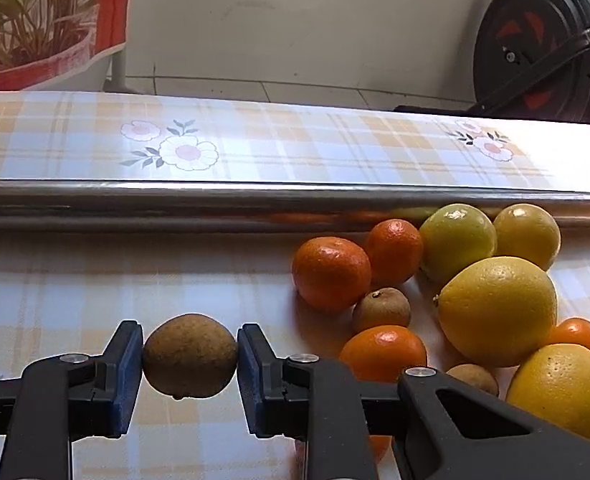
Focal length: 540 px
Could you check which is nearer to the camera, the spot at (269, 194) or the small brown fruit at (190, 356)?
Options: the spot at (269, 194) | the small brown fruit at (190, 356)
the small brown fruit at (190, 356)
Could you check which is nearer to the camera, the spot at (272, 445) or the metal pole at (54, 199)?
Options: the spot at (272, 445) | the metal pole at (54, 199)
the spot at (272, 445)
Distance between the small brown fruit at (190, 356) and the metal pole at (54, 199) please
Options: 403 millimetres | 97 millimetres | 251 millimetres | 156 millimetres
156 millimetres
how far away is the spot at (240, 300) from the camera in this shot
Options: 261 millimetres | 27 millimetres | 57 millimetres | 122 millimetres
261 millimetres
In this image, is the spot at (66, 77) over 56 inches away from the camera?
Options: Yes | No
No
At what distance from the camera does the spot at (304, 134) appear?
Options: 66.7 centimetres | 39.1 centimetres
39.1 centimetres
